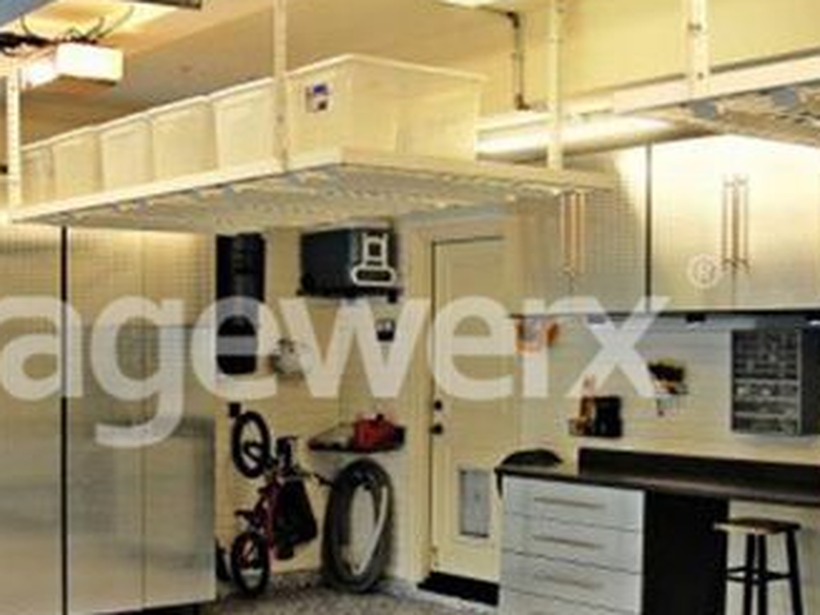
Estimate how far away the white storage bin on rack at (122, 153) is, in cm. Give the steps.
Endpoints: (125, 118), (125, 187)
True size ~ 28.1 cm
Size in pixels = 187 - 118 = 69 px
Focal length ~ 1350 px
Depth = focal length * true size / size in pixels = 1350 * 28.1 / 69 = 549.8 cm
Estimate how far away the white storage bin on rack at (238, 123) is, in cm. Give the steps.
Endpoints: (242, 85), (242, 166)
True size ~ 28.6 cm
Size in pixels = 166 - 85 = 81 px
Depth = focal length * true size / size in pixels = 1350 * 28.6 / 81 = 476.7 cm
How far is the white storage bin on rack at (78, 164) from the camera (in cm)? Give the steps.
Endpoints: (74, 130), (74, 196)
True size ~ 28.8 cm
Size in pixels = 196 - 130 = 66 px
Depth = focal length * true size / size in pixels = 1350 * 28.8 / 66 = 589.1 cm
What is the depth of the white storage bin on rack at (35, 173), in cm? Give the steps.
Endpoints: (37, 141), (38, 203)
True size ~ 28.6 cm
Size in pixels = sqrt((38 - 37)**2 + (203 - 141)**2) = 62 px
Depth = focal length * true size / size in pixels = 1350 * 28.6 / 62 = 622.7 cm
